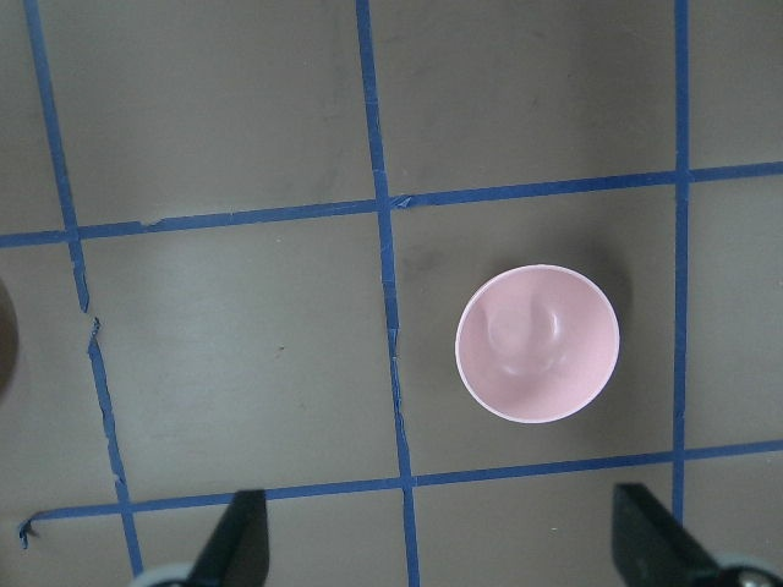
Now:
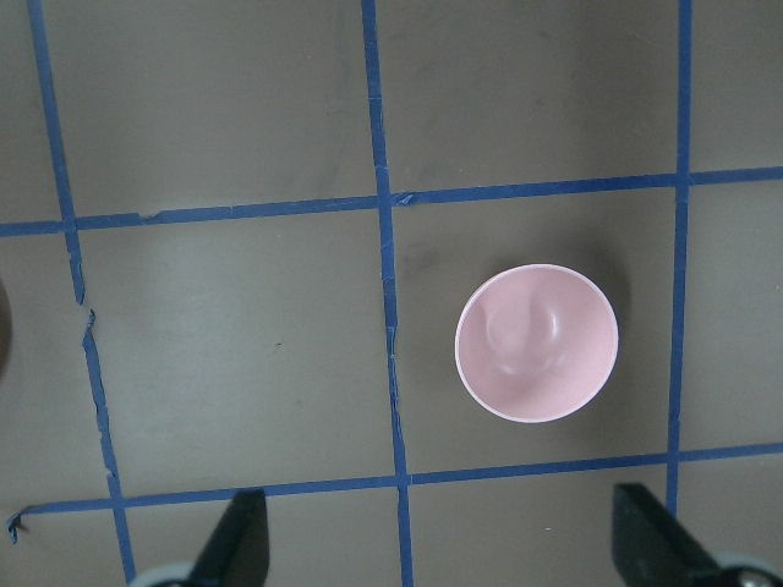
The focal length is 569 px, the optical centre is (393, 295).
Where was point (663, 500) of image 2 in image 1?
[668, 500]
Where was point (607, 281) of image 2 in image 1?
[608, 280]
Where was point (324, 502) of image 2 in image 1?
[330, 504]
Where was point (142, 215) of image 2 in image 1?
[143, 223]
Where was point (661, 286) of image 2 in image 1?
[662, 284]
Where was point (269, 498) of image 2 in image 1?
[273, 501]
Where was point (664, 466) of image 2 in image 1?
[670, 465]
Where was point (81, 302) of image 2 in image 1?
[85, 310]
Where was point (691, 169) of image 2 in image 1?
[691, 166]
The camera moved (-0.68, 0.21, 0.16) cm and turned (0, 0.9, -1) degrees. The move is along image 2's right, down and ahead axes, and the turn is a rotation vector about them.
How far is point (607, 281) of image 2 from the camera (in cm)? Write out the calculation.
In image 1: (608, 280)
Lens distortion: small
With the camera's turn undone = (608, 280) rotated by (0, -0.9, 1) degrees = (598, 284)
Parallax in x = 598 - 607 = -9 px, too small to triangulate
Estimated depth ≈ 46.2 cm
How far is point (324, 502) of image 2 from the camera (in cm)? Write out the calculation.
In image 1: (330, 504)
Lens distortion: small
With the camera's turn undone = (330, 504) rotated by (0, -0.9, 1) degrees = (317, 503)
Parallax in x = 317 - 324 = -7 px, too small to triangulate
Estimated depth ≈ 49.1 cm
